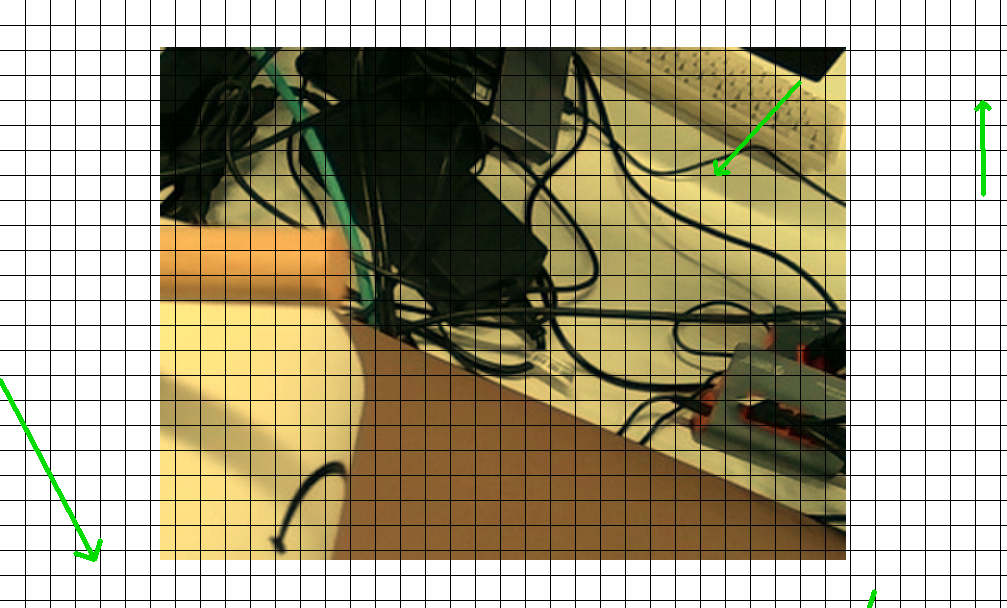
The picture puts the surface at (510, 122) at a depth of 24.9in.
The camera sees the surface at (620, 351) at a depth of 22.7in.
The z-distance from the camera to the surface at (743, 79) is 31.5in.
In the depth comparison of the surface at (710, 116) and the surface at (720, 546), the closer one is the surface at (720, 546).
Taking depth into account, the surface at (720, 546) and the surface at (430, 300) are 9.3in apart.
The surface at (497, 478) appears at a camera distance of 18.5in.
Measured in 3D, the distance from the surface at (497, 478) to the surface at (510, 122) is 11.4in.
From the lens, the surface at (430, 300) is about 20.9in away.
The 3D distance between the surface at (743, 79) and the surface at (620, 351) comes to 13.9in.
